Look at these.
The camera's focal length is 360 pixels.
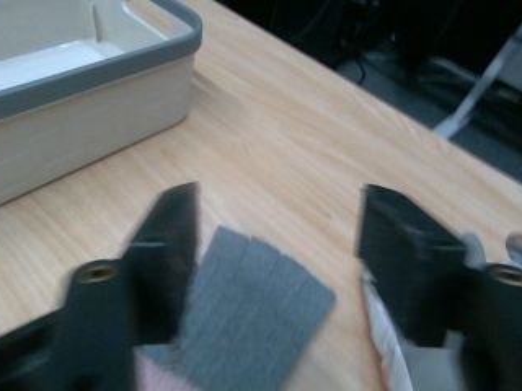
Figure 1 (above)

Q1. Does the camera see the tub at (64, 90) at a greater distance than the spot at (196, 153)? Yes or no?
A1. no

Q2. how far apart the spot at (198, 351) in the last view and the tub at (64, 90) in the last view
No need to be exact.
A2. 17 centimeters

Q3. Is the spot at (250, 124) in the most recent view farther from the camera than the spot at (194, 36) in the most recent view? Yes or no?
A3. yes

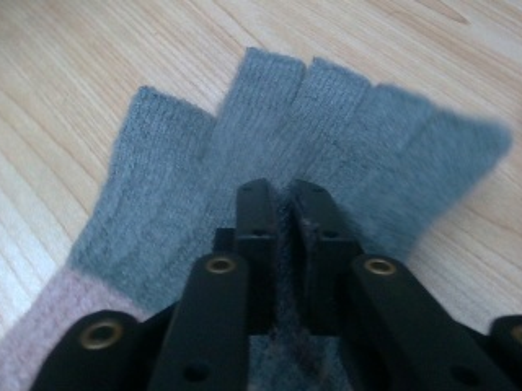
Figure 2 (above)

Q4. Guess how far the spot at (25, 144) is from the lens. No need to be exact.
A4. 13 centimeters

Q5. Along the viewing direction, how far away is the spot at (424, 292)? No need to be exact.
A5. 6 centimeters

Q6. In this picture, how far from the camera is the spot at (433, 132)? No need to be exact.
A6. 10 centimeters

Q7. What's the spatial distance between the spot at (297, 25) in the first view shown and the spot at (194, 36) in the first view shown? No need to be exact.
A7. 122 centimeters

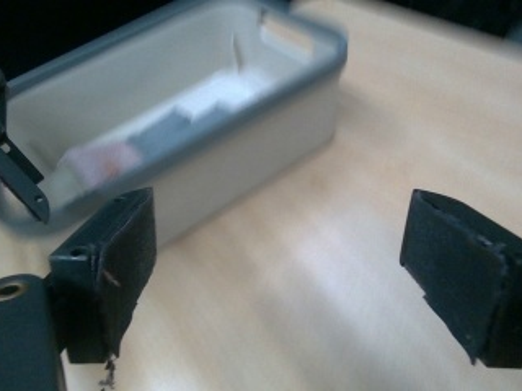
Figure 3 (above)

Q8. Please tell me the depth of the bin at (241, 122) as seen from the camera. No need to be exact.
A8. 23 centimeters

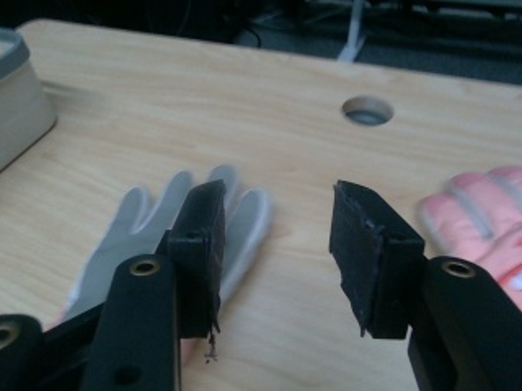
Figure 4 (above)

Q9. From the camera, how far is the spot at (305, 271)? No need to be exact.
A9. 25 centimeters

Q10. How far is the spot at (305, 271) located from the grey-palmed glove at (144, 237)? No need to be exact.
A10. 11 centimeters

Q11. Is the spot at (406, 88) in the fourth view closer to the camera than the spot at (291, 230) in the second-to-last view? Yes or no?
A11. no

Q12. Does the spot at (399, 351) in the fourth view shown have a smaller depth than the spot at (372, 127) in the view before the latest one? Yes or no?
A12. yes

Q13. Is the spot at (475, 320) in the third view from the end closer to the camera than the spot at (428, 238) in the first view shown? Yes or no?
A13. no

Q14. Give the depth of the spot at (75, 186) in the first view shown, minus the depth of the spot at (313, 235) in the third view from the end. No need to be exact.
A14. 19 centimeters

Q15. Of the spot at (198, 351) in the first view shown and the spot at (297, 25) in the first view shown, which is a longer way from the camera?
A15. the spot at (297, 25) in the first view shown

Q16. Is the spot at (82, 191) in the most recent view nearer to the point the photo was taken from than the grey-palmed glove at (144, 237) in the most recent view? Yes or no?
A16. no

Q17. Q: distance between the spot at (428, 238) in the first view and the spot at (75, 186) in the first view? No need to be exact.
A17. 26 centimeters

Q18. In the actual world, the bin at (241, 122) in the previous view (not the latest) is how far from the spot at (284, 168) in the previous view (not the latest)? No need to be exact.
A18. 8 centimeters

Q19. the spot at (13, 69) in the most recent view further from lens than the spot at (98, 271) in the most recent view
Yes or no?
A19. yes

